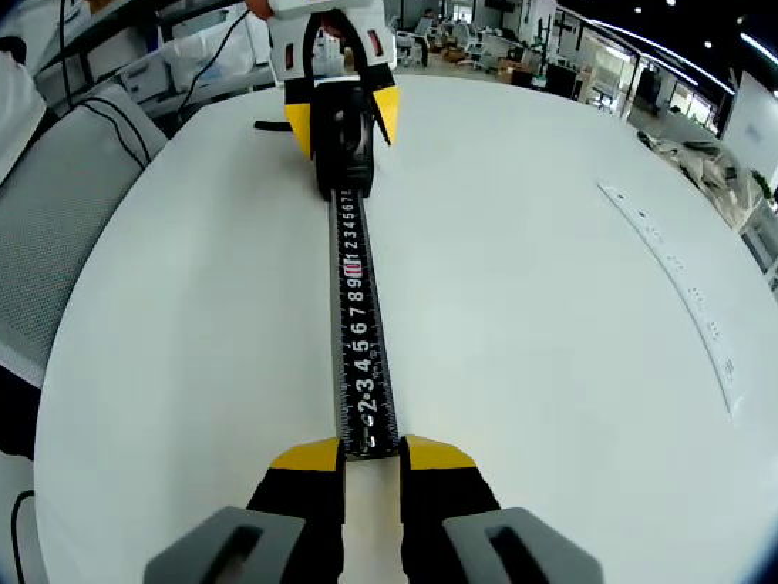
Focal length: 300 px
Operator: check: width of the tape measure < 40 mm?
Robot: yes
